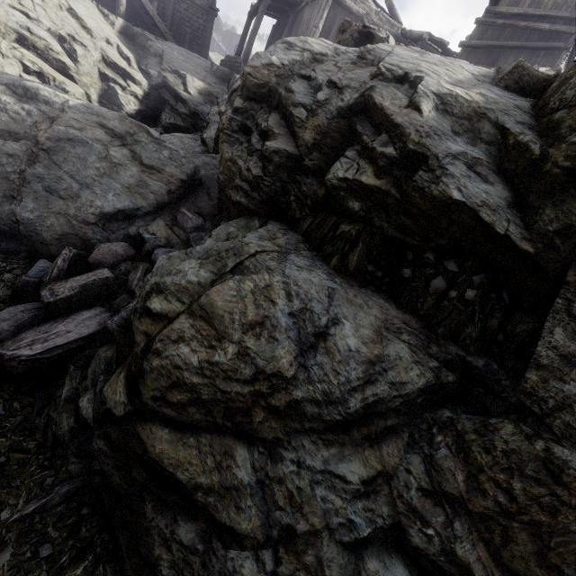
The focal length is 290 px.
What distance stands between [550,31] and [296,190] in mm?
12984

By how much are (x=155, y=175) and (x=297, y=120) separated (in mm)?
3865

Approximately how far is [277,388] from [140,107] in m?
16.6

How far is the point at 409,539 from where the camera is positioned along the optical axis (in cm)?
260

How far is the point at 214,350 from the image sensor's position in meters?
2.66

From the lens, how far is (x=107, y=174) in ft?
21.0

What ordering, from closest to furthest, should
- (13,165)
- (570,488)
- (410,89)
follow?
(570,488) < (410,89) < (13,165)

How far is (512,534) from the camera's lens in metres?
2.37

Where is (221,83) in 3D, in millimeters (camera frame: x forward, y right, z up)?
(15898, -3652, 11303)

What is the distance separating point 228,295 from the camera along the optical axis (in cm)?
290

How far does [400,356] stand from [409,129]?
2.70 m

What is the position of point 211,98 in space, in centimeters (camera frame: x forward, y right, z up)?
(1510, -403, 993)

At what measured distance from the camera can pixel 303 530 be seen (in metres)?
2.43

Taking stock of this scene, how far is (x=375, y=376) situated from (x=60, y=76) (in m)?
16.3

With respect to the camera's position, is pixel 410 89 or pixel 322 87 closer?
pixel 410 89

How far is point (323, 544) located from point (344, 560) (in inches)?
9.7

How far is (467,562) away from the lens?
234cm

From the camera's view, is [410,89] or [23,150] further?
[23,150]

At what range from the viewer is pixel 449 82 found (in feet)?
13.1

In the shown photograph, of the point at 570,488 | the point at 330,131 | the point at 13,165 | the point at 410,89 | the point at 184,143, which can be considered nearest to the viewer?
the point at 570,488

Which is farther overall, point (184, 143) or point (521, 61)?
point (184, 143)

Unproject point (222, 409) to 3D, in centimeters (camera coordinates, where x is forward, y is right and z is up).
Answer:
(262, -59, -111)

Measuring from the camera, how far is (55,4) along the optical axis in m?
11.4
